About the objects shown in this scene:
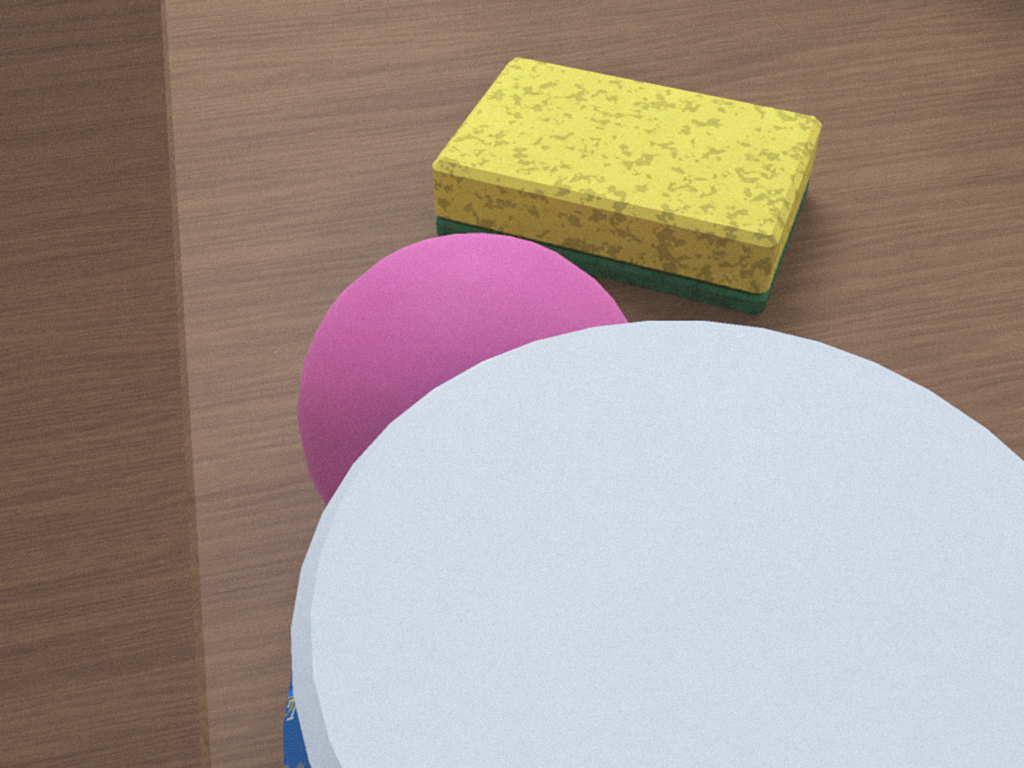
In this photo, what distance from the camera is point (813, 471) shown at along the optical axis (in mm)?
116

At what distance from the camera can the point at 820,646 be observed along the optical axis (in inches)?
4.02

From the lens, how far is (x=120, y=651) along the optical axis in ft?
3.323

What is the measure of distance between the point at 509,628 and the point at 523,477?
0.017 meters

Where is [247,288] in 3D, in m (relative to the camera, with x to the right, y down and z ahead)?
(-0.068, -0.024, 0.298)

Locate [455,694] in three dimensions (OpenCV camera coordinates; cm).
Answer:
(-0.5, 2.6, 9.9)

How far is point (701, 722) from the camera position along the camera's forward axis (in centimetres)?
9.7

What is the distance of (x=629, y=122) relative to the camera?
30.7cm

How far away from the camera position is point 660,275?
293 millimetres

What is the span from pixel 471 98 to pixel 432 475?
263mm

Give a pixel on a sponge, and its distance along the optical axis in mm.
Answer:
(632, 180), 289 mm

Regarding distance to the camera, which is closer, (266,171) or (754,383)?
(754,383)

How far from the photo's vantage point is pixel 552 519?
0.367 feet

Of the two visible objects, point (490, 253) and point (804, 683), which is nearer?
point (804, 683)

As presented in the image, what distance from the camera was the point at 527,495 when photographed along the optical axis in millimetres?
114

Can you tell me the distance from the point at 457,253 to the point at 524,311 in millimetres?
18

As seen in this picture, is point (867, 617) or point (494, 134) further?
point (494, 134)
